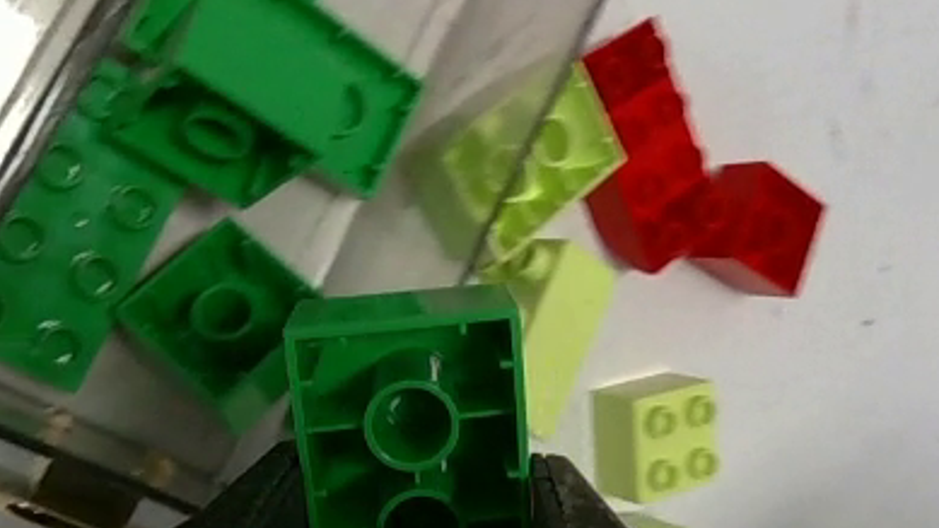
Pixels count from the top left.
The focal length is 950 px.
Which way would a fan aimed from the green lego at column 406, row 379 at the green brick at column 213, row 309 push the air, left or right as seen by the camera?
Left
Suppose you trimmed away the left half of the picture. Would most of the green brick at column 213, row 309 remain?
No
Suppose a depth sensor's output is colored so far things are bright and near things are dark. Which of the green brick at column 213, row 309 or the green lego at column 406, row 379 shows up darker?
The green lego
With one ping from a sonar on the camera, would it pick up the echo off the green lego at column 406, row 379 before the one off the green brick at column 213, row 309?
Yes
